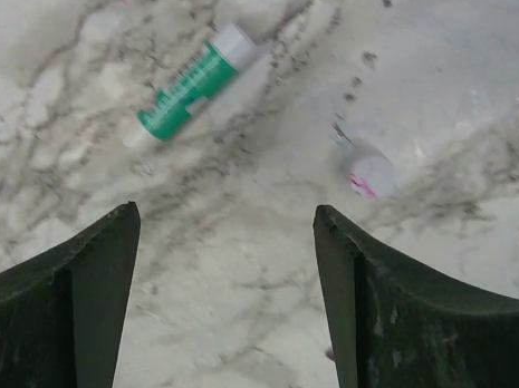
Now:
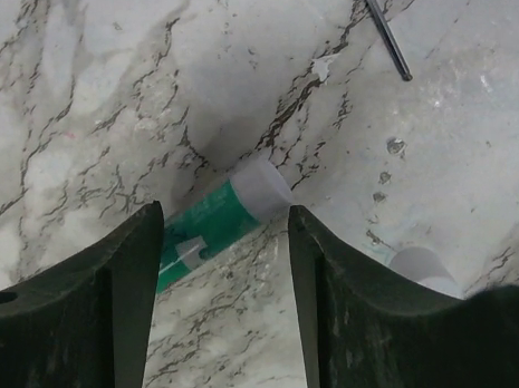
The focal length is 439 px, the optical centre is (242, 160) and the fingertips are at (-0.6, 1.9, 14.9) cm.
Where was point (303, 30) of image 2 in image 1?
out of view
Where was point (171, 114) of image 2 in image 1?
out of view
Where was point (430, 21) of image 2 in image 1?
out of view
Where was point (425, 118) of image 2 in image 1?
[396, 40]
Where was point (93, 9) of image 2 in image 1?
out of view
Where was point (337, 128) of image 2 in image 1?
[328, 35]
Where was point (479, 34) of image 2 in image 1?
out of view
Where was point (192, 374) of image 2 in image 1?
[172, 223]
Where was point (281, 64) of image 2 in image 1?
out of view
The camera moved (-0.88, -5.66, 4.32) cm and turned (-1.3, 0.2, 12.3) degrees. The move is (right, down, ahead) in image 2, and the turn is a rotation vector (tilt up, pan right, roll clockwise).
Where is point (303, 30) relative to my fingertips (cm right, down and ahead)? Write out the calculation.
Same point in image 1: out of view, so can't triangulate
Depth by eye ≈ 14.3 cm
Right of the camera = (x − centre x) × depth / focal length = (303 − 242) × 14.3 / 439 = 2.0 cm
Down from the camera = (y − centre y) × depth / focal length = (30 − 160) × 14.3 / 439 = -4.2 cm
Offset = (right, down, depth) − fingertips = (2.0, -4.2, 14.3) − (-0.6, 1.9, 14.9) = (2.6, -6.1, -0.6) cm
Would the fingertips close on that exact spot? no
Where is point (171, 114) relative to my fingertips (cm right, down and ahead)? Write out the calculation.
Same point in image 1: out of view, so can't triangulate
Depth by eye ≈ 15.4 cm
Right of the camera = (x − centre x) × depth / focal length = (171 − 242) × 15.4 / 439 = -2.5 cm
Down from the camera = (y − centre y) × depth / focal length = (114 − 160) × 15.4 / 439 = -1.6 cm
Offset = (right, down, depth) − fingertips = (-2.5, -1.6, 15.4) − (-0.6, 1.9, 14.9) = (-1.9, -3.5, 0.5) cm
Would the fingertips close on that exact spot? no
